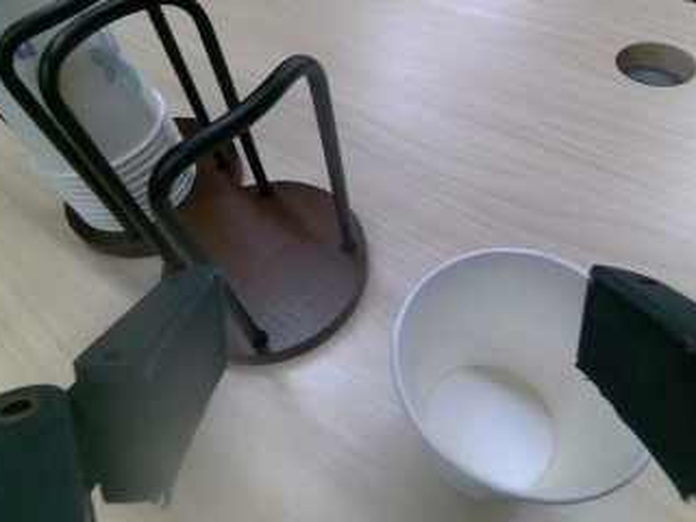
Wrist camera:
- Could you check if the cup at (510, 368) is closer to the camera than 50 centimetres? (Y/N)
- Y.
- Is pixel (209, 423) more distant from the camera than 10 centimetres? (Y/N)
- Y.
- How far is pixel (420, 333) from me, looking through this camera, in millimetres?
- About 167 millimetres.
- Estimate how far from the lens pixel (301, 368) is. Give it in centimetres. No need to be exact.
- About 22 centimetres.
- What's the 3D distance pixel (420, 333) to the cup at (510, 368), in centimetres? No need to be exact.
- About 6 centimetres.
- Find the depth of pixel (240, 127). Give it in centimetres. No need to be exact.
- About 13 centimetres.
